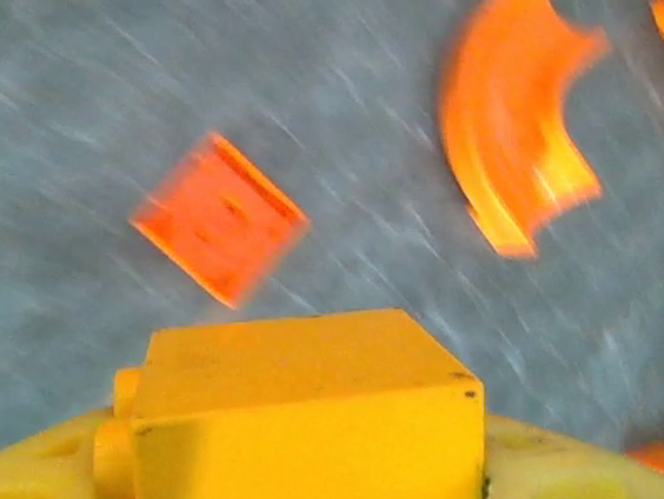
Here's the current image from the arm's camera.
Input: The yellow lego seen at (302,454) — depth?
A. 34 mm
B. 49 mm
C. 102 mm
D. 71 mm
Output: D.
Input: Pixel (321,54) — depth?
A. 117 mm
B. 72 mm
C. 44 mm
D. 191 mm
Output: D.
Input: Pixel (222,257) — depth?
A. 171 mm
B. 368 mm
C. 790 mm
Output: A.
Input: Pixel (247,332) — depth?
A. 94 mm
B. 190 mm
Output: A.
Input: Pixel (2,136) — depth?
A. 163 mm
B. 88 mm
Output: A.
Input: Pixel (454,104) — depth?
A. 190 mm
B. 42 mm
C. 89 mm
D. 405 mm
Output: A.
